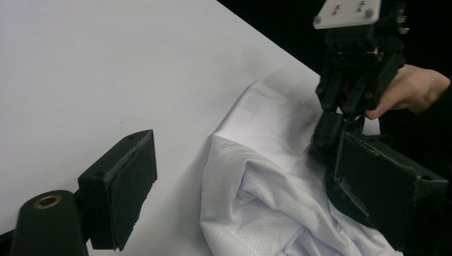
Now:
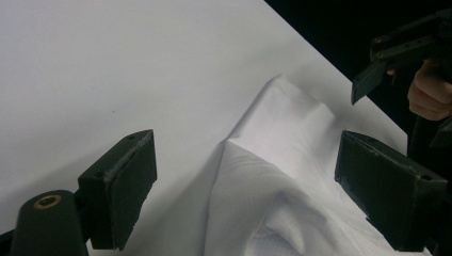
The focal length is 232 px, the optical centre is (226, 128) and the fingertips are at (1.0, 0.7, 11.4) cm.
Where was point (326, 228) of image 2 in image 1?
[287, 185]
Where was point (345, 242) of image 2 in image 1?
[304, 194]
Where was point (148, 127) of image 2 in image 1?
[148, 128]
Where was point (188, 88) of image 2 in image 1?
[179, 98]
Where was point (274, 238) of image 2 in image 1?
[255, 203]
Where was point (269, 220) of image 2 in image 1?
[244, 184]
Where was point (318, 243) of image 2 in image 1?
[283, 198]
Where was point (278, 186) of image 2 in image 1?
[248, 158]
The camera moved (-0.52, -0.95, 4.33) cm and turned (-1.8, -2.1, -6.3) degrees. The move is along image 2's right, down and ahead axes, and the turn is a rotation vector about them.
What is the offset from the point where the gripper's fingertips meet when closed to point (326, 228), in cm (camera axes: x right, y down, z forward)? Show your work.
In image 1: (287, 185)
Lens distortion: small
Corrected for the turn = (287, 185) rotated by (1.8, 2.1, 6.3) degrees = (289, 185)
Parallax in y = 185 - 228 = -43 px
Pixels from centre = 185 - 128 = 57 px
Depth = (focal length · move down - pixels from centre · move ahead) / parallax = (232 · (-0.95) - 57 · 4.33) / (-43) = (-220.4 - 246.81) / (-43) = -467.21 / (-43) = 10.9 cm
Right of the camera = (x - centre x) · depth / focal length = (326 - 226) · 10.9 / 232 = 4.7 cm
Down from the camera = (y - centre y) · depth / focal length = (228 - 128) · 10.9 / 232 = 4.7 cm
Offset = (right, down, depth) - fingertips = (4.7, 4.7, 10.9) - (1.0, 0.7, 11.4) = (3.7, 4.0, -0.5) cm
If I closed now, would that point be between the fingertips? no
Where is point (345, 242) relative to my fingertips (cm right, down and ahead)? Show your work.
In image 1: (304, 194)
Lens distortion: small
Corrected for the turn = (304, 194) rotated by (1.8, 2.1, 6.3) degrees = (305, 196)
Parallax in y = 196 - 242 = -46 px
Pixels from centre = 196 - 128 = 68 px
Depth = (focal length · move down - pixels from centre · move ahead) / parallax = (232 · (-0.95) - 68 · 4.33) / (-46) = (-220.4 - 294.44) / (-46) = -514.84 / (-46) = 11.2 cm
Right of the camera = (x - centre x) · depth / focal length = (345 - 226) · 11.2 / 232 = 5.7 cm
Down from the camera = (y - centre y) · depth / focal length = (242 - 128) · 11.2 / 232 = 5.5 cm
Offset = (right, down, depth) - fingertips = (5.7, 5.5, 11.2) - (1.0, 0.7, 11.4) = (4.7, 4.8, -0.2) cm
If I closed now, would that point be between the fingertips? no
